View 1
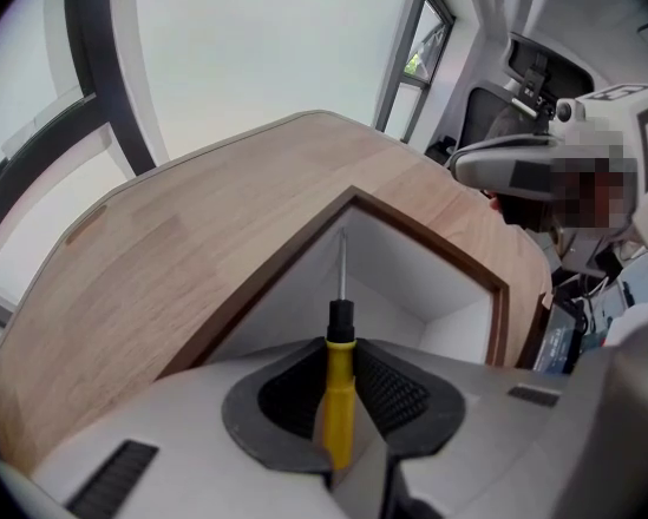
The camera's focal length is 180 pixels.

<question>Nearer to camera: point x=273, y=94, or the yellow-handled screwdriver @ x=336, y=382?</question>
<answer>The yellow-handled screwdriver @ x=336, y=382</answer>
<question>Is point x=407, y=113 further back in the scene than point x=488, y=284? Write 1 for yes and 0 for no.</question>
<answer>1</answer>
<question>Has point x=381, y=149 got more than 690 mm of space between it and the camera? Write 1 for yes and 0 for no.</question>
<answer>0</answer>
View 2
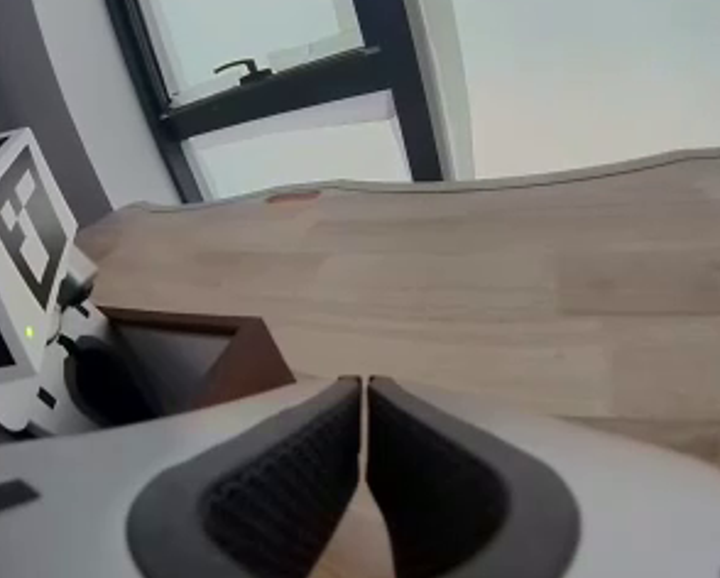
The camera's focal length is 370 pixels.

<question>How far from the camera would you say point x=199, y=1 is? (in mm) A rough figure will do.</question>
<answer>~828 mm</answer>
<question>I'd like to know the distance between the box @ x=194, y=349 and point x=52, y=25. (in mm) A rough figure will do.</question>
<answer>~1251 mm</answer>
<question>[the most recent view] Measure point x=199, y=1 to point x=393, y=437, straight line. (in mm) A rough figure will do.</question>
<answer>~1238 mm</answer>
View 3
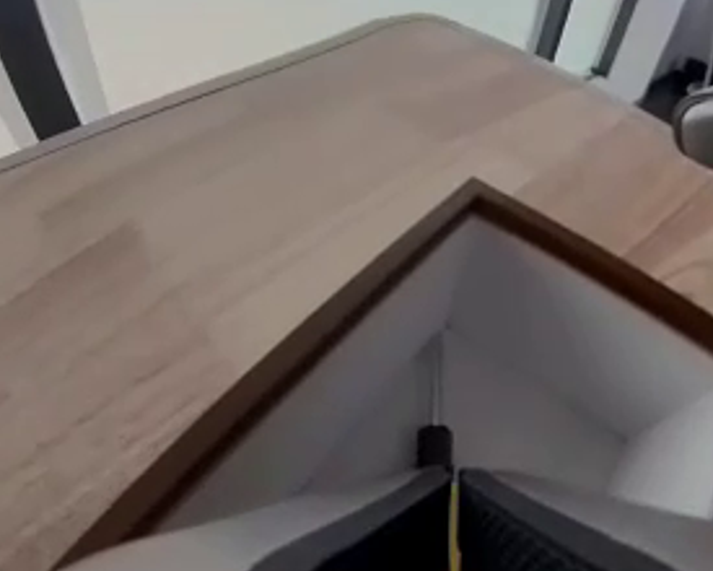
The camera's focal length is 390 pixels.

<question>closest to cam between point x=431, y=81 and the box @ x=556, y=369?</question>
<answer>The box @ x=556, y=369</answer>
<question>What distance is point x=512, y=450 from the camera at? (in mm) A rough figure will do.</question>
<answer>~158 mm</answer>
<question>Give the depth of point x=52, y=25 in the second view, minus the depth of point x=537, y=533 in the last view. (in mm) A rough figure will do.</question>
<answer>655 mm</answer>
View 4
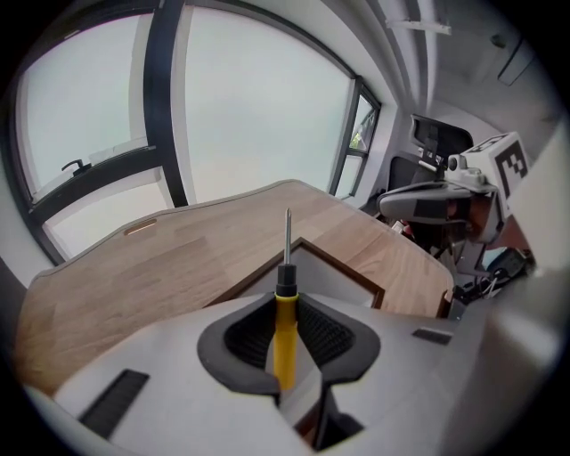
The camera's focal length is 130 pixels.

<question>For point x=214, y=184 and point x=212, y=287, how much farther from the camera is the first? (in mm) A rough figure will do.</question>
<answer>~581 mm</answer>
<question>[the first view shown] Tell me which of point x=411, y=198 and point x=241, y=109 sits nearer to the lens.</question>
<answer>Point x=411, y=198</answer>
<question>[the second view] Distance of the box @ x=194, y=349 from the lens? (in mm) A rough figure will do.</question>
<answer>~185 mm</answer>
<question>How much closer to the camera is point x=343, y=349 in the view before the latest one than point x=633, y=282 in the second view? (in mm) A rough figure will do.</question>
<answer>132 mm</answer>
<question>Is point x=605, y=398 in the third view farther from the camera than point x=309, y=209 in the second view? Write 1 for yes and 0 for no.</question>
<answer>0</answer>
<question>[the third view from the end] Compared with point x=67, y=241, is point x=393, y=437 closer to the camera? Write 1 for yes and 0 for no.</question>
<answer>1</answer>
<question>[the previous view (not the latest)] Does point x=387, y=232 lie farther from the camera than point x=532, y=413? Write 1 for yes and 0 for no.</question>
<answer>1</answer>
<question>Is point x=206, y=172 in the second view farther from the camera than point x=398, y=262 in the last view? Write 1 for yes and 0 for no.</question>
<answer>1</answer>
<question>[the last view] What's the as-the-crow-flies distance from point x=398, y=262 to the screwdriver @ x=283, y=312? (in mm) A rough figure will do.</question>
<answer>~347 mm</answer>
